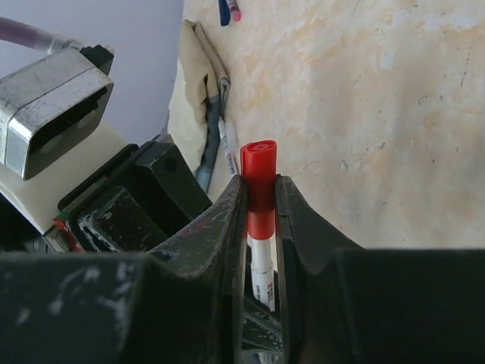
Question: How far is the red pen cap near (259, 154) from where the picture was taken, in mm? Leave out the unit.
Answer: 134

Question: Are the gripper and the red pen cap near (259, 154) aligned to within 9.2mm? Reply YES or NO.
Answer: NO

